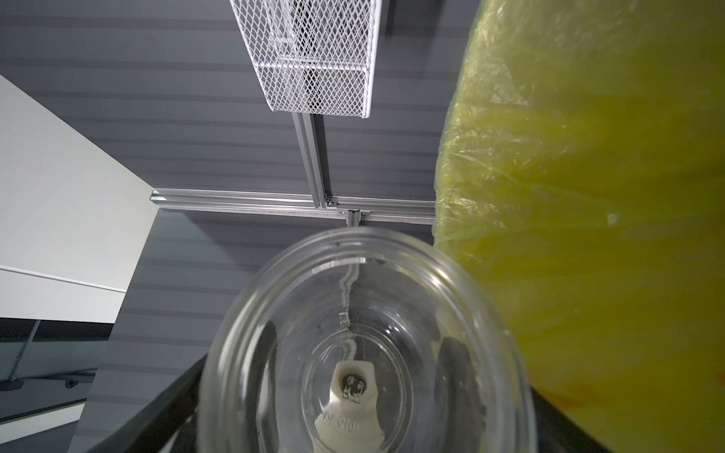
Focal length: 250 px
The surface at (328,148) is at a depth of 51.3 cm.
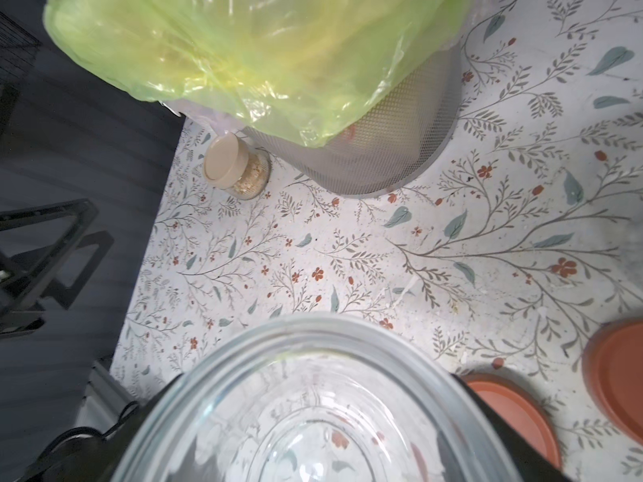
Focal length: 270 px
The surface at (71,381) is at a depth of 57.7 cm.
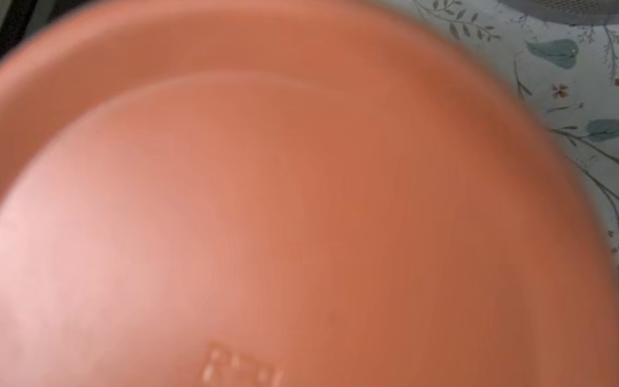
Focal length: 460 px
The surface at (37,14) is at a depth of 11.3 cm.
